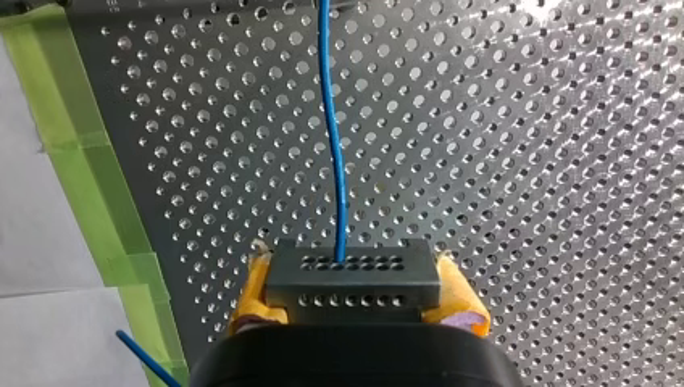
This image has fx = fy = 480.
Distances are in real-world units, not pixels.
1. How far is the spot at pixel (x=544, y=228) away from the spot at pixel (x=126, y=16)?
roughly 35 centimetres
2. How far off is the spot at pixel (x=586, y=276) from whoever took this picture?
It's roughly 41 centimetres from the lens.
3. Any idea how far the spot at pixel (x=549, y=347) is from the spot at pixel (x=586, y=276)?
Estimated: 8 centimetres.
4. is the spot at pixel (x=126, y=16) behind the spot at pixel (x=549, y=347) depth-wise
no
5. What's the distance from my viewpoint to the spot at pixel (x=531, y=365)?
It's roughly 44 centimetres from the lens.
